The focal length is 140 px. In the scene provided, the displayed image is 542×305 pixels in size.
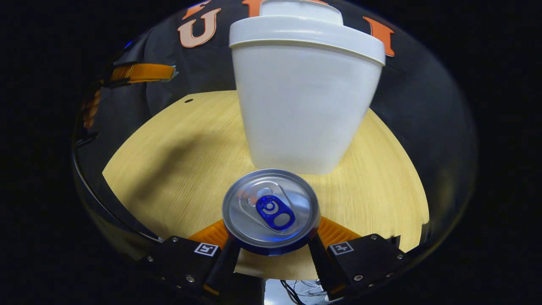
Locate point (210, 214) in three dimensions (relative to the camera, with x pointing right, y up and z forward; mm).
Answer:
(-105, -113, 196)

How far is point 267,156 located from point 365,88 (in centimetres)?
19.3

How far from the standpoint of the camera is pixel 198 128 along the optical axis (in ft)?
1.208

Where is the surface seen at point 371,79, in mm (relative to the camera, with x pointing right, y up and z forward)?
(120, 104, 103)

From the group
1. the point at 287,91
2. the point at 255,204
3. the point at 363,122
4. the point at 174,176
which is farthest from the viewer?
the point at 363,122

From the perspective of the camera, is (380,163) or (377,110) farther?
(377,110)

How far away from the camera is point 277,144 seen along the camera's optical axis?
0.679 ft

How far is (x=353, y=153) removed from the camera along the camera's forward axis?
0.994ft

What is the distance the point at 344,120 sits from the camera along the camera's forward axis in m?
0.157

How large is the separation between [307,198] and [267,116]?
0.125 metres

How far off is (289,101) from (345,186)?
212 mm

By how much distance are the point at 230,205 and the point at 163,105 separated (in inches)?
32.62

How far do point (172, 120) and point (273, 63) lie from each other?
0.508 metres

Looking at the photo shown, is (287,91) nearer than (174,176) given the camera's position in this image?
Yes

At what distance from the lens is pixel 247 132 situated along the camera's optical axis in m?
0.208

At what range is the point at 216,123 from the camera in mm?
383

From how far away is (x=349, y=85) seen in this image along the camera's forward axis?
0.381ft

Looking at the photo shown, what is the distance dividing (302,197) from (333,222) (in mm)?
55

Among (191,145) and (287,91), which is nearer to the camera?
(287,91)

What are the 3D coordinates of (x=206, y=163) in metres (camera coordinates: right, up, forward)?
(-0.143, -0.019, 0.274)

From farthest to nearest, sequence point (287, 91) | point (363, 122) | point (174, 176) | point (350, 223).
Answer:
point (363, 122)
point (174, 176)
point (350, 223)
point (287, 91)

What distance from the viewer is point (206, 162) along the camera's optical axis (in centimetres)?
27.6

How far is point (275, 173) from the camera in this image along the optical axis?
0.107 m
